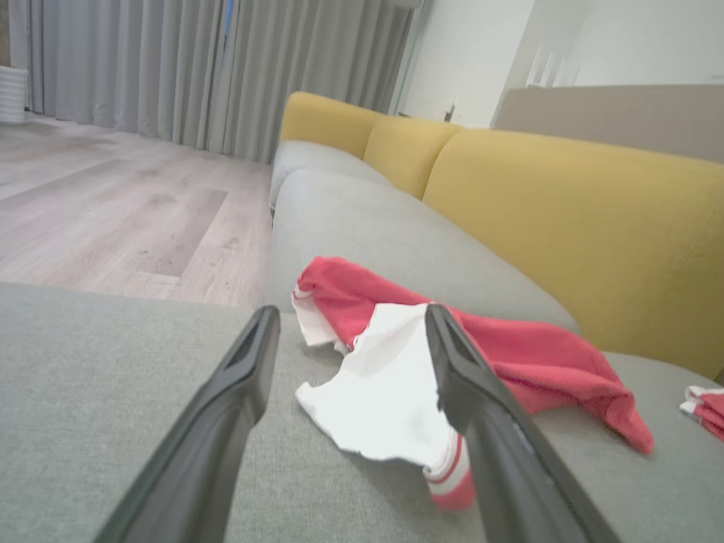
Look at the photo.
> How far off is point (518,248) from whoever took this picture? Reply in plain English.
Somewhere near 0.984 m.
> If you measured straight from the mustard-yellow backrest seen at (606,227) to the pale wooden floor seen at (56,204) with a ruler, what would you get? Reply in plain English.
Roughly 1.759 m.
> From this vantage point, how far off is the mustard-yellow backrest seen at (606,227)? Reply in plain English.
Maybe 0.755 m.
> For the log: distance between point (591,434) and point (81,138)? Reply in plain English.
3.160 m
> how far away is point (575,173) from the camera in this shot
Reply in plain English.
0.875 m from the camera.
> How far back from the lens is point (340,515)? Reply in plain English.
Estimated at 0.186 m.
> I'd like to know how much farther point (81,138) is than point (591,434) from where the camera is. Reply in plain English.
Depth difference is 2.121 m.
